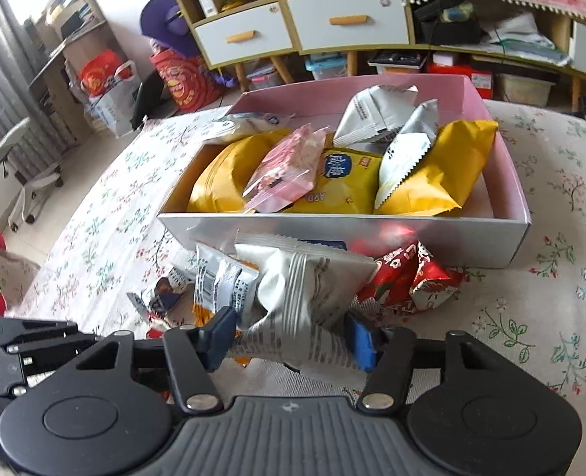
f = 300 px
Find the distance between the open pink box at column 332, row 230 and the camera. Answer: 17.1 cm
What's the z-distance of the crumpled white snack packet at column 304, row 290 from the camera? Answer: 11.8 cm
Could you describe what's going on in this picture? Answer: A black gripper is holding or closing around a crumpled, silvery-white packet above a table with a floral cloth. Behind it is an open box filled with yellow, silver and pink packets, and a few more wrappers lie nearby. Drawers, plastic containers and other household items can be seen in the background.
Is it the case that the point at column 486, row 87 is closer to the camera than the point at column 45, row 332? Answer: no
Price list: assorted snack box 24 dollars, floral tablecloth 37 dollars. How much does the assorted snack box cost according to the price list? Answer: 24 dollars
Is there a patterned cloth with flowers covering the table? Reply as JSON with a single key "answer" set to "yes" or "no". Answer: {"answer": "yes"}
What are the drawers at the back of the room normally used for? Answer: Storing things
